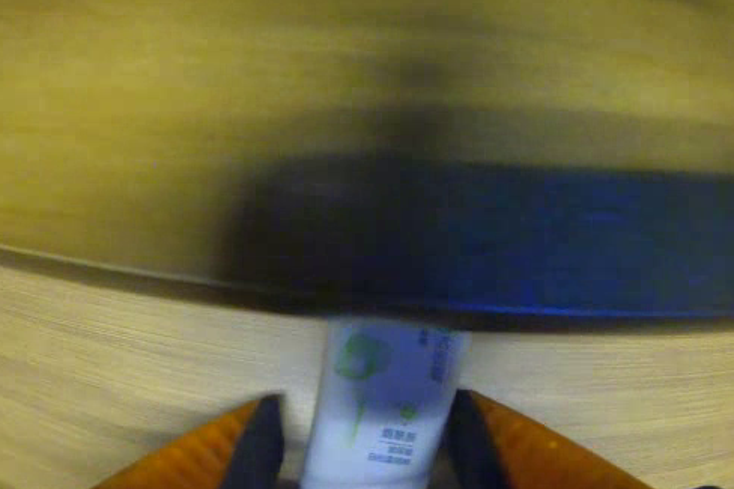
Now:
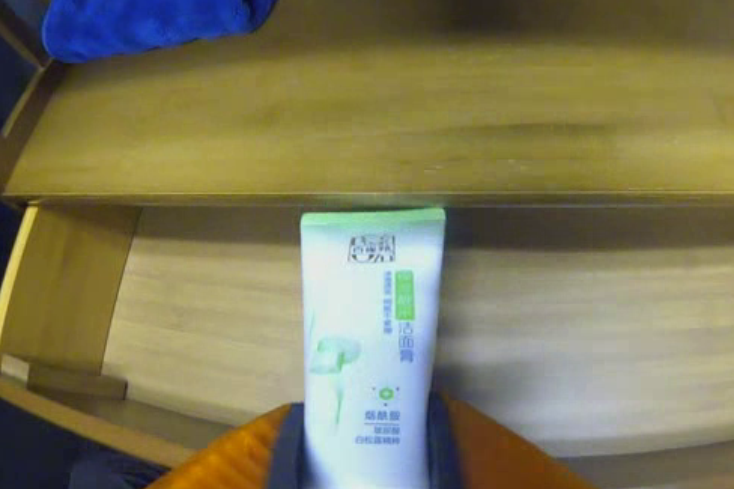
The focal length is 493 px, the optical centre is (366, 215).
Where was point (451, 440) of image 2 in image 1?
on the gripper
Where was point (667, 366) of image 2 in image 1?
[731, 479]
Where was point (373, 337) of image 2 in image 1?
moved
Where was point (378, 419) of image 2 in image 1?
moved
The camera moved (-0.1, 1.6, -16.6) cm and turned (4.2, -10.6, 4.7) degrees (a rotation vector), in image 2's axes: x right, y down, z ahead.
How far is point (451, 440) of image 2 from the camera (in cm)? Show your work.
Same point in image 1: it moves with the camera, so can't triangulate
Estimated depth: about 11.3 cm
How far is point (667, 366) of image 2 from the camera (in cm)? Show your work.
Same point in image 1: (731, 479)
Lens distortion: too large to triangulate
Estimated depth: about 26.2 cm
